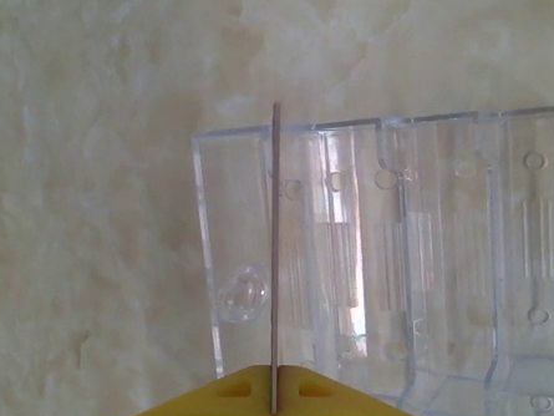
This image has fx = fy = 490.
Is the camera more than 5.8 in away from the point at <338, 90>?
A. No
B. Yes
B. Yes

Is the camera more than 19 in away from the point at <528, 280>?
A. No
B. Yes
A. No

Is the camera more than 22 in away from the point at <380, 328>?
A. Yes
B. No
B. No

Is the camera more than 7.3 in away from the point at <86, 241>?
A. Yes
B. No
A. Yes

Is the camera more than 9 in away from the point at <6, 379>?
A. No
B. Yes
B. Yes

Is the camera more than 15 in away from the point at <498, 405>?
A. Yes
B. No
B. No

